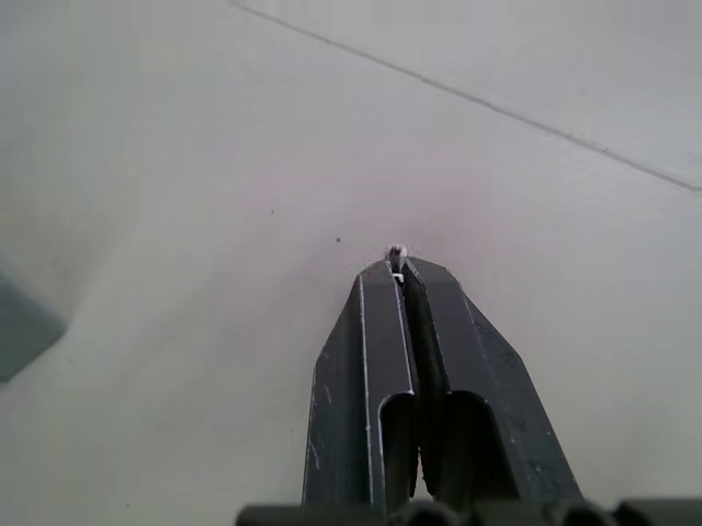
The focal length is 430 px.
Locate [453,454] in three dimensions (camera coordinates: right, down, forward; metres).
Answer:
(0.015, 0.028, 0.061)

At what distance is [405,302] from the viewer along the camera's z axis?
7.8 centimetres

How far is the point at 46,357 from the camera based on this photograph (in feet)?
0.420

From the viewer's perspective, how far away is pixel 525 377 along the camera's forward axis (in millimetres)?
63

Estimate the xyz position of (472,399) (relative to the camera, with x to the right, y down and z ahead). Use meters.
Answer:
(0.016, 0.019, 0.058)

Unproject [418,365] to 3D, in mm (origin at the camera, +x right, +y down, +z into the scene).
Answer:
(10, 17, 67)

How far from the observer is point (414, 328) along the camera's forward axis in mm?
71

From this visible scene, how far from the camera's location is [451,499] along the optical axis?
6.3cm

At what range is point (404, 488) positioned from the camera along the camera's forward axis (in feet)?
0.209

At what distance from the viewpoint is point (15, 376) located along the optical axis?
0.410 feet

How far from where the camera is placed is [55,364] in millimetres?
127

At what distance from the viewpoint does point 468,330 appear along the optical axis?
0.067 meters
